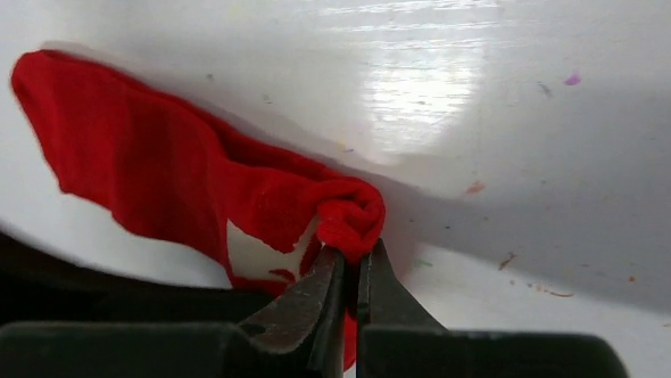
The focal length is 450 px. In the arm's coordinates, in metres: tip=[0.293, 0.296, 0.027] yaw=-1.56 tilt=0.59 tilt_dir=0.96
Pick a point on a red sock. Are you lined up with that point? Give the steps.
Red sock: pixel (180, 178)
Spot straight below the gripper: (379, 223)
Error right in the picture ≈ -0.089 m
Error up in the picture ≈ 0.001 m
Picture right, in the arm's axes = (cos(yaw), sin(yaw)) = (cos(-1.56), sin(-1.56)) = (0.011, -1.000)
Picture up, in the arm's axes = (-sin(yaw), cos(yaw)) = (1.000, 0.011)
Move = error right × picture right + error up × picture up = -0.089 × (0.011, -1.000) + 0.001 × (1.000, 0.011) = (0.000, 0.089) m
Target = tip + move = (0.293, 0.296) + (0.000, 0.089) = (0.293, 0.385) m
Length of the move = √(0.000² + 0.089²) = 0.089 m
Lined up (within 0.02 m)? 0.089 ≥ 0.02, so no
